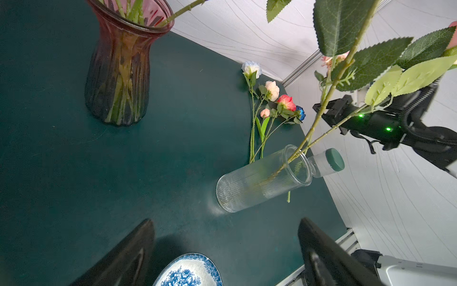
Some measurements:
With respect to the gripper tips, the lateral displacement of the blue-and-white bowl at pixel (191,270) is 5.9 cm to the left.
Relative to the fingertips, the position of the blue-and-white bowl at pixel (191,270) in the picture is lower.
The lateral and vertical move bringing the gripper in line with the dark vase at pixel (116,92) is 18.0 cm to the left and 3.2 cm up.
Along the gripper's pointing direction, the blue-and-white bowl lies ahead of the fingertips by 8.2 cm.
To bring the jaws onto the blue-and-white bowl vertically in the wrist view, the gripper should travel 21.7 cm down.
